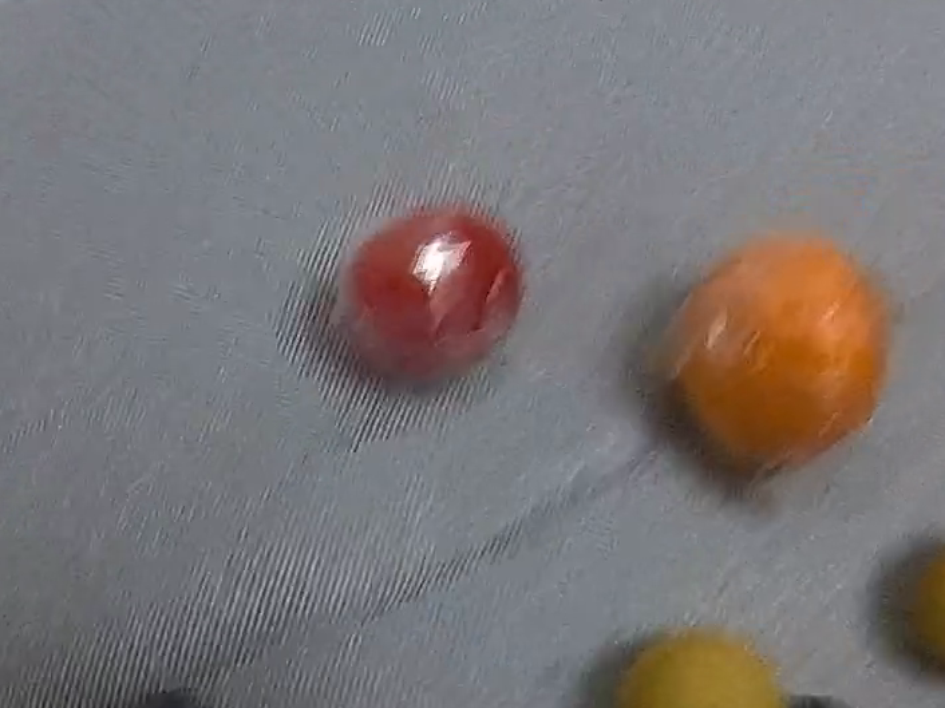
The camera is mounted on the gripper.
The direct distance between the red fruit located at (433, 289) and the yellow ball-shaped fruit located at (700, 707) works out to 3.1 in.
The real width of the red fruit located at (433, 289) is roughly 1.2 in.
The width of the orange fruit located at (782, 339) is 1.5 in.
